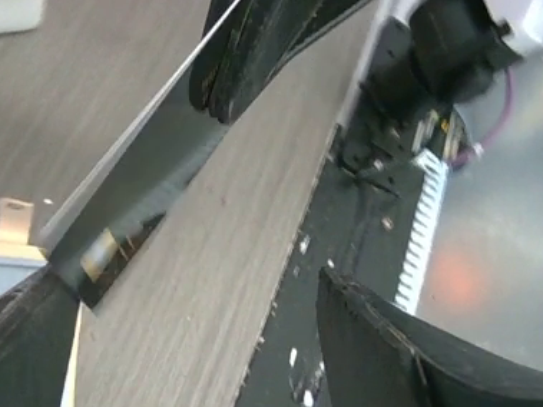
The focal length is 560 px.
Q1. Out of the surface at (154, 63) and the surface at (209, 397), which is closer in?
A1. surface at (209, 397)

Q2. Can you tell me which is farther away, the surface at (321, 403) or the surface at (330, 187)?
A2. surface at (330, 187)

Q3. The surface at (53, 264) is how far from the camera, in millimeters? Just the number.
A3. 126

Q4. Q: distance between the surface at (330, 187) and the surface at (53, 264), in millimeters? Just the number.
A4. 405

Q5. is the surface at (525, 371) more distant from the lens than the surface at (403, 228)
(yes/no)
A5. No.

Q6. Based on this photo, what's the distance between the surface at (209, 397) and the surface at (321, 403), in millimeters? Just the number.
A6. 92

